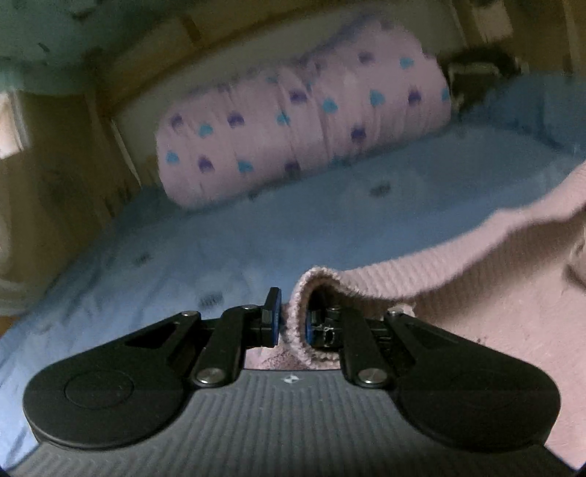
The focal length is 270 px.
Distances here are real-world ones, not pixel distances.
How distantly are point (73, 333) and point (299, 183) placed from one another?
66.8 cm

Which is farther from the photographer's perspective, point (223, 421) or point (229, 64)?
point (229, 64)

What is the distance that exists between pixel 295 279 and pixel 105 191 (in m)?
1.222

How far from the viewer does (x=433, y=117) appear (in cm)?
62.4

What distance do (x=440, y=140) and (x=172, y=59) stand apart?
1.193 meters

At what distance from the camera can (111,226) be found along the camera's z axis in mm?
1071

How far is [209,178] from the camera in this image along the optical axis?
0.721 m

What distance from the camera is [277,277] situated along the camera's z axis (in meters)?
0.371

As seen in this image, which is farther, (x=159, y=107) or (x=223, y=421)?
(x=159, y=107)

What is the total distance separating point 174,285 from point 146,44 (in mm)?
1273

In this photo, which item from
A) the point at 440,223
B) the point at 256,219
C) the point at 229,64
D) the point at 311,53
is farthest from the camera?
the point at 229,64

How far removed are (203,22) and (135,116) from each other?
0.606m

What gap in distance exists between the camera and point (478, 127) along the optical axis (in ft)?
2.047

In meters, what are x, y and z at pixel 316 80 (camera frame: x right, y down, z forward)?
(0.060, -0.392, 0.636)

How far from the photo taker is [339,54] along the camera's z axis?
642mm

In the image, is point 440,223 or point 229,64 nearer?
point 440,223

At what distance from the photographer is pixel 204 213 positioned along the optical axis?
81.0 cm

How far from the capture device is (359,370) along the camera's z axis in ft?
0.205

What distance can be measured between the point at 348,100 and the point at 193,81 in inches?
34.96

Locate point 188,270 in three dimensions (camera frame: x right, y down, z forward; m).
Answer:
(-0.201, 0.075, 0.496)

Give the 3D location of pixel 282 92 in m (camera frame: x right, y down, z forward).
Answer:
(-0.028, -0.362, 0.655)

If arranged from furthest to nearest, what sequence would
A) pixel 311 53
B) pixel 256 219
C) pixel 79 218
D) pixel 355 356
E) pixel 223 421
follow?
pixel 79 218
pixel 311 53
pixel 256 219
pixel 355 356
pixel 223 421

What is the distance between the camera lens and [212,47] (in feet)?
3.340
